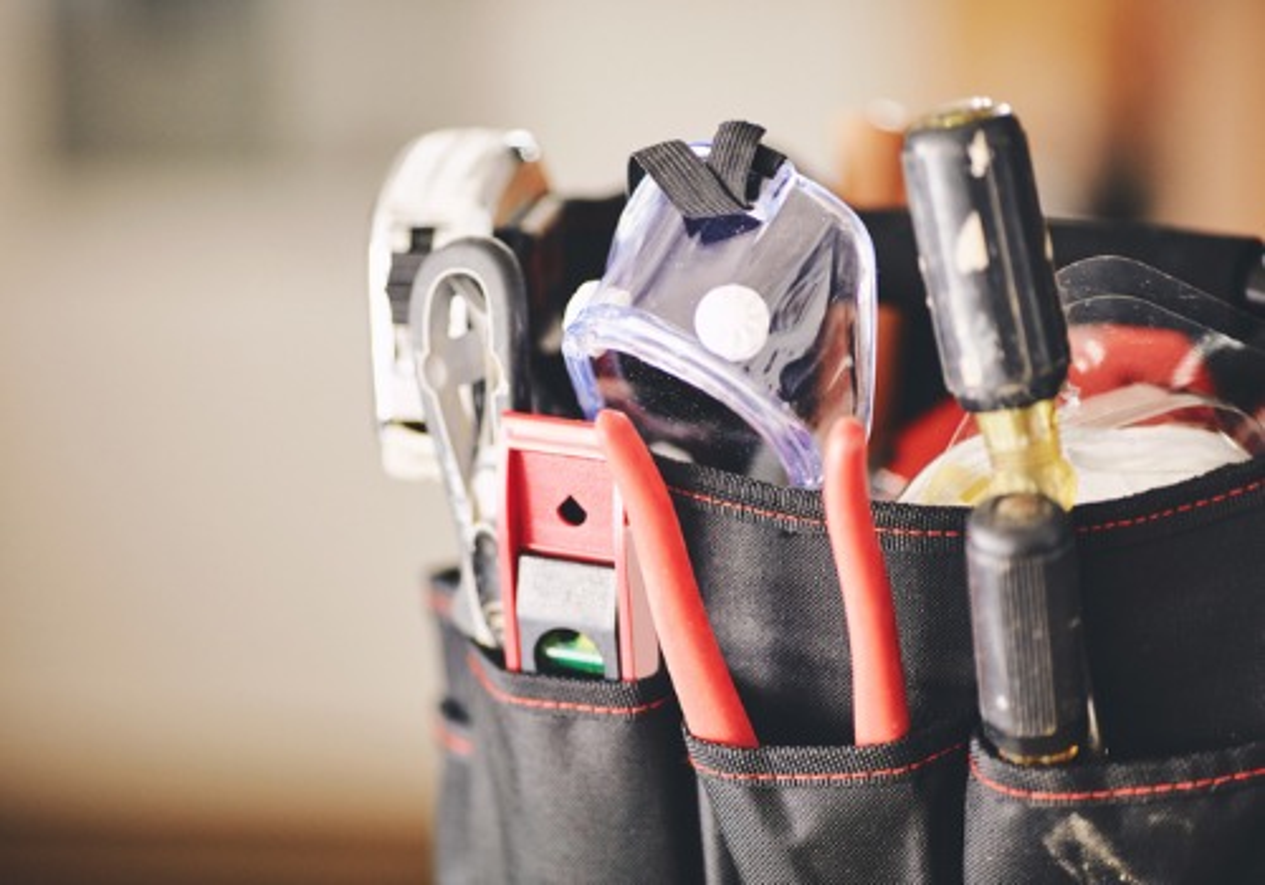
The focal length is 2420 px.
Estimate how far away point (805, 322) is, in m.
0.798
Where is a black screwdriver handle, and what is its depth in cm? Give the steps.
Position in the image: (985, 256)
Edges: (957, 104), (1015, 408)
Size in the image = √((1015 − 957)² + (408 − 104)²) = 309 px
True size ≈ 8.7 cm
Distance = focal length × true size / size in the image = 2420 × 8.7 / 309 = 68.1 cm
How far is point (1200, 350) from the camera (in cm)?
82.6
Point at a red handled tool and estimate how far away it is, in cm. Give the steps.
Position in the image: (674, 590)
Edges: (610, 410), (727, 744)
Size in the image = √((727 − 610)² + (744 − 410)²) = 354 px
True size ≈ 10.9 cm
Distance = focal length × true size / size in the image = 2420 × 10.9 / 354 = 74.5 cm
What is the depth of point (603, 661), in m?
0.794
